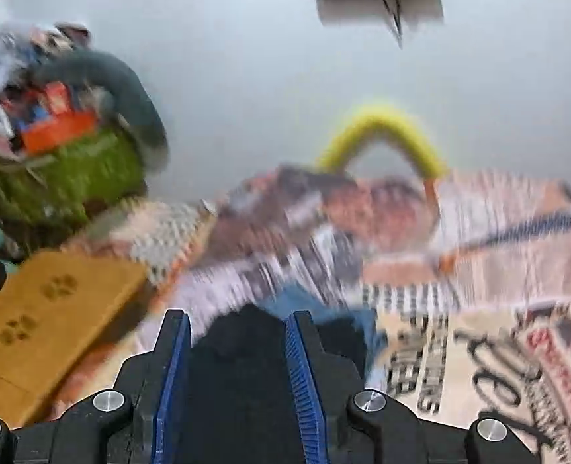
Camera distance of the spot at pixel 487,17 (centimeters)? 110 cm
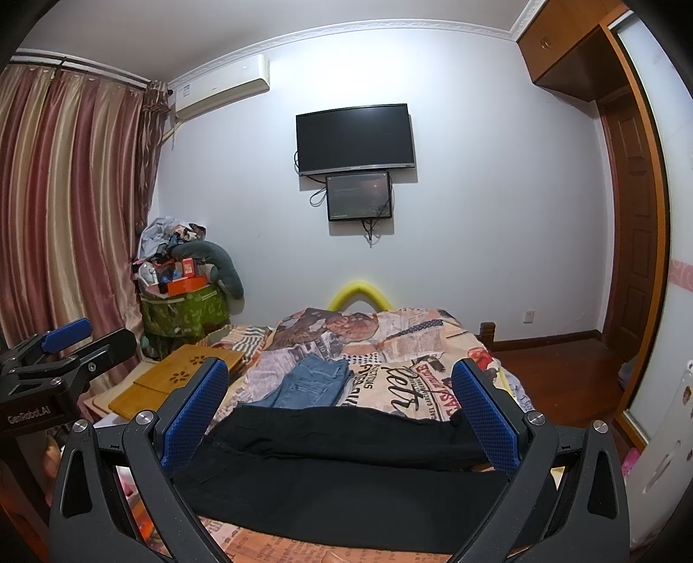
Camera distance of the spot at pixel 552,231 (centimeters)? 142 cm
